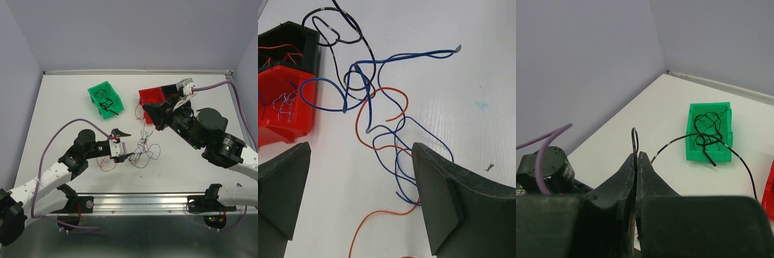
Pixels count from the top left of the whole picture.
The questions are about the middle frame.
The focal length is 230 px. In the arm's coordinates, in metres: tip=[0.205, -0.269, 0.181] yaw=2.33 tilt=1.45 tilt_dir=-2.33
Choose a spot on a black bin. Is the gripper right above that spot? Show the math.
Black bin: at (307, 43)
Going straight down, the gripper lands at: (421, 198)
Error right in the image ≈ -0.183 m
Error up in the image ≈ 0.313 m
Image right, in the arm's axes = (cos(yaw), sin(yaw)) = (cos(2.33), sin(2.33)) = (-0.688, 0.725)
Image up, in the arm's axes = (-sin(yaw), cos(yaw)) = (-0.725, -0.688)
Move = error right · image right + error up · image up = -0.183 · (-0.688, 0.725) + 0.313 · (-0.725, -0.688) = (-0.101, -0.348) m
Goal = tip + move = (0.205, -0.269) + (-0.101, -0.348) = (0.104, -0.617) m
Distance to move = √((-0.101)² + (-0.348)²) = 0.362 m
Lined up (within 0.02 m)? 0.362 ≥ 0.02, so no
